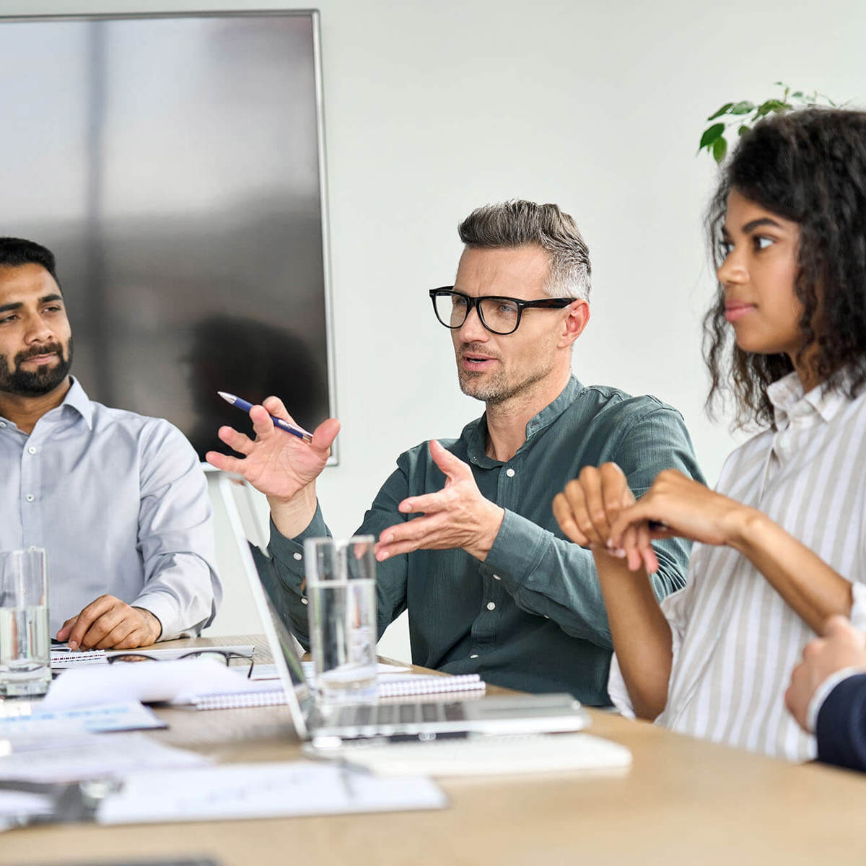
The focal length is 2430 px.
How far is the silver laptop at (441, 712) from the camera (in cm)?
174.2
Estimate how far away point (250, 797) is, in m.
1.427
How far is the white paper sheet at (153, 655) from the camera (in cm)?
223.1
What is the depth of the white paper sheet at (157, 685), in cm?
191.9
